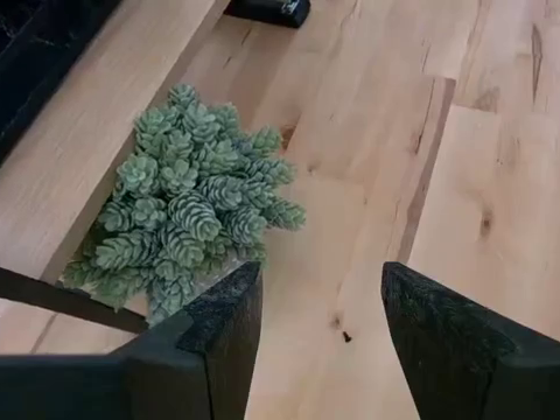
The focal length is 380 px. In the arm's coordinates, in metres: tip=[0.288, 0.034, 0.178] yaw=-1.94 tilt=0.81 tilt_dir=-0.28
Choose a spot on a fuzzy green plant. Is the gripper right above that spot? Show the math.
Fuzzy green plant: pixel (189, 210)
Where the gripper would land: (331, 352)
Error right in the image ≈ -0.067 m
Error up in the image ≈ 0.053 m
Image right, in the arm's axes = (cos(yaw), sin(yaw)) = (cos(-1.94), sin(-1.94)) = (-0.361, -0.933)
Image up, in the arm's axes = (-sin(yaw), cos(yaw)) = (0.933, -0.361)
Move = error right × image right + error up × image up = -0.067 × (-0.361, -0.933) + 0.053 × (0.933, -0.361) = (0.074, 0.043) m
Target = tip + move = (0.288, 0.034) + (0.074, 0.043) = (0.362, 0.077) m
Distance to move = √(0.074² + 0.043²) = 0.086 m
Lined up (within 0.02 m)? 0.086 ≥ 0.02, so no
